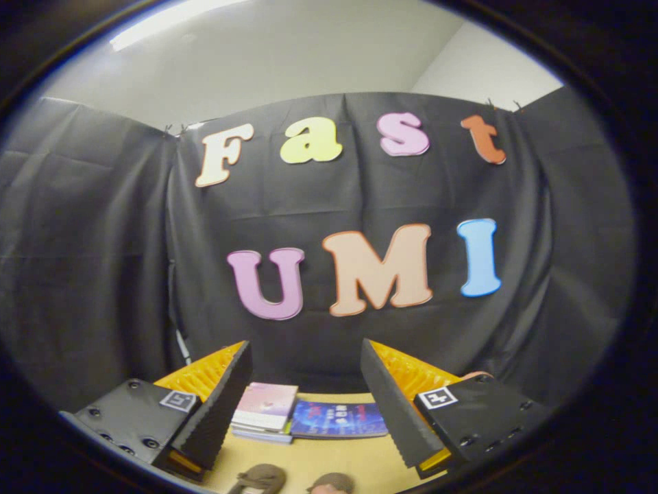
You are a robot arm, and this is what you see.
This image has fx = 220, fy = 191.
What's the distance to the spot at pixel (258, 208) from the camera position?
79.3 cm.

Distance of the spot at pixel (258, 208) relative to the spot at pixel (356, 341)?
66.8 cm.

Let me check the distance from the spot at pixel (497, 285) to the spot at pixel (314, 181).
83.2 cm.

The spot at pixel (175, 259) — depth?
82.0 cm.

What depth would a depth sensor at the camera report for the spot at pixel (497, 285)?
67.8 cm.

